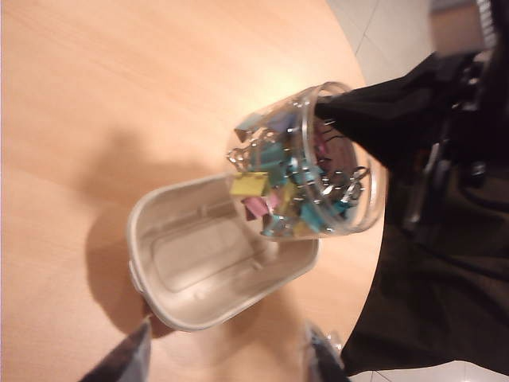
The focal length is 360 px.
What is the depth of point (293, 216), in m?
0.22
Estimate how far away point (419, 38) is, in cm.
245.1
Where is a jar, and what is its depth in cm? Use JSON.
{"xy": [303, 182], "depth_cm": 20.8}
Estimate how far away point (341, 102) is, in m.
0.24
